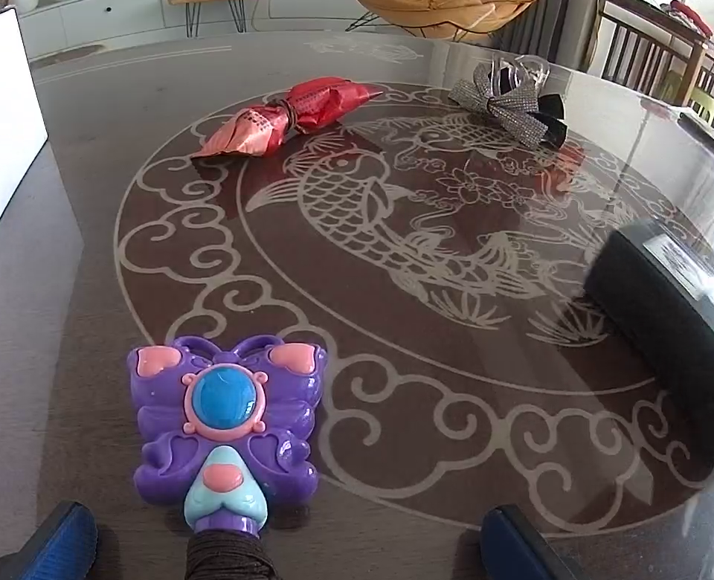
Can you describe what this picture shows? A dark, shiny table decorated with a fish design holds a purple butterfly-shaped toy, a twisted red wrapper, a sparkly silver bow and a black box-like object.
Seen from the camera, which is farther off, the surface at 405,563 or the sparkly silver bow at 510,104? The sparkly silver bow at 510,104
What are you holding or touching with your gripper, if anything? Nothing; the gripper looks open and empty.
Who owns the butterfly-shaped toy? I can't tell from the photo.
